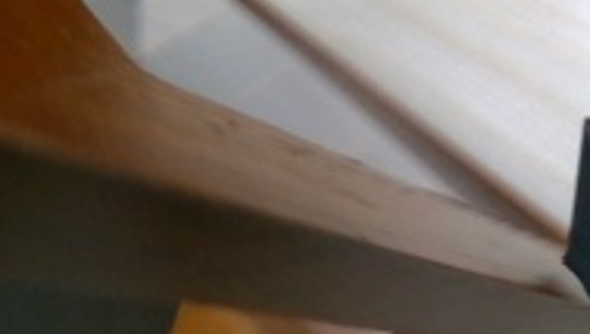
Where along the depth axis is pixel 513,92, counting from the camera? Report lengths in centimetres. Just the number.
32.5
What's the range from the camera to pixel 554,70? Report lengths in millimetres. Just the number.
326
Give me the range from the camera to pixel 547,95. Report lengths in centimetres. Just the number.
31.8
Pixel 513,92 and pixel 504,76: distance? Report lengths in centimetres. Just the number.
1.3
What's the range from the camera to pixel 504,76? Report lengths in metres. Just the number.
0.334
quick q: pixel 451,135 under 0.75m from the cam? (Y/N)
Y
